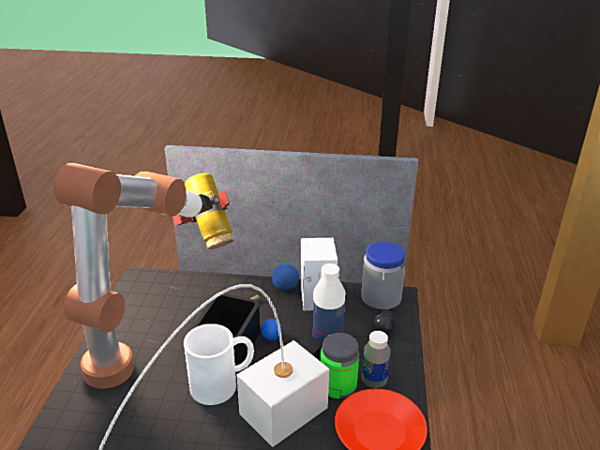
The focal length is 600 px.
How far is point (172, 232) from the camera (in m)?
3.006
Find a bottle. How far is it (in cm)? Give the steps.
Pixel: (376, 360)
Edge pixels: (364, 358), (389, 360)
Span in the image = √((389 - 364)² + (360 - 358)²) = 25 px
Actual span ≈ 4.2 cm
Distance from the camera = focal length × actual span / span in the image = 600 × 4.2 / 25 = 100.8 cm
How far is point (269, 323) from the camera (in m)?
1.108
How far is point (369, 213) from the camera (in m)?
1.598
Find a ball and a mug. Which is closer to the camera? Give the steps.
Ball: pixel (285, 277), depth ≈ 121.8 cm
Mug: pixel (217, 369), depth ≈ 95.8 cm
Compare the depths: 95.8 < 121.8
Answer: mug
